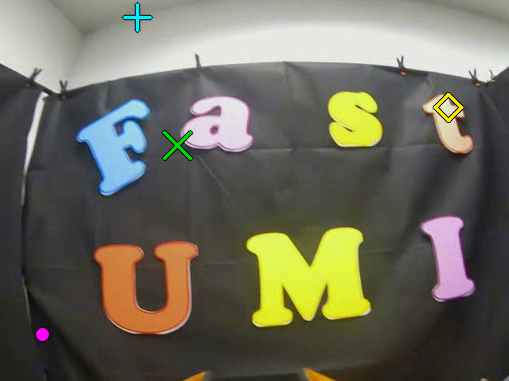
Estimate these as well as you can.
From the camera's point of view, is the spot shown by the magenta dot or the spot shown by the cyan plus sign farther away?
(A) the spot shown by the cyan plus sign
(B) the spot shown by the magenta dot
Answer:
A
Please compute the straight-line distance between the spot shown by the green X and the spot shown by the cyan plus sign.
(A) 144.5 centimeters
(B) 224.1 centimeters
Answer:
A
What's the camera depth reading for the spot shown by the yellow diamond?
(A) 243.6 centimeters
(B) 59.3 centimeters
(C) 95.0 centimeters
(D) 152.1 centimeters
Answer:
C
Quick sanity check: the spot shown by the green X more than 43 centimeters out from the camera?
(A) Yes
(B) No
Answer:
A
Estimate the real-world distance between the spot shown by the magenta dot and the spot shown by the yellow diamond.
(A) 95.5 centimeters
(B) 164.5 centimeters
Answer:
B
